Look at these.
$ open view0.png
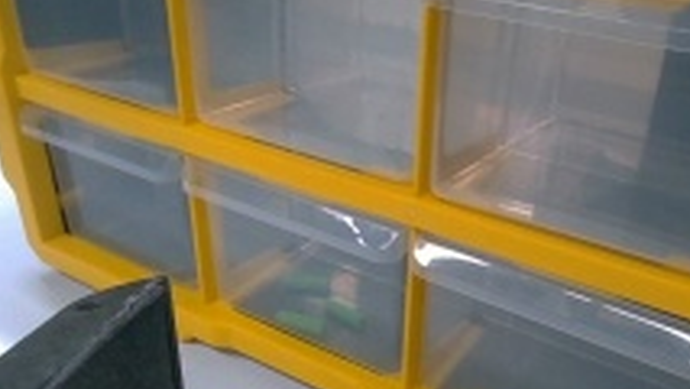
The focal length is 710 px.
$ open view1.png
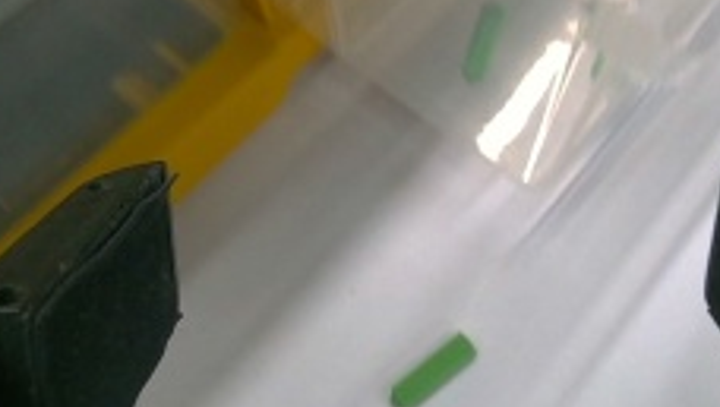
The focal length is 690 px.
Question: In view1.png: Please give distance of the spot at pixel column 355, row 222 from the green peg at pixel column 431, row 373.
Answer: About 4.8 centimetres, straight-line.

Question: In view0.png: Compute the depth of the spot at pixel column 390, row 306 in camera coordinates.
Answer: Estimated at 29.7 centimetres.

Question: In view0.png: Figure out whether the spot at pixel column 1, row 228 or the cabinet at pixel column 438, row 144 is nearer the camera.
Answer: The cabinet at pixel column 438, row 144 is closer.

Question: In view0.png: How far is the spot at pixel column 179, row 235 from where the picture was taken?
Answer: I'd estimate 37.1 centimetres.

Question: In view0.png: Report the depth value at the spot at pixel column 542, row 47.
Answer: Maybe 21.7 centimetres.

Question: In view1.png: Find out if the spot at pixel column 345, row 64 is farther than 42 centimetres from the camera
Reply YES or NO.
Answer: NO

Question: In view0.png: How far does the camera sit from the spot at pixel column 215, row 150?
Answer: Somewhere near 31.8 centimetres.

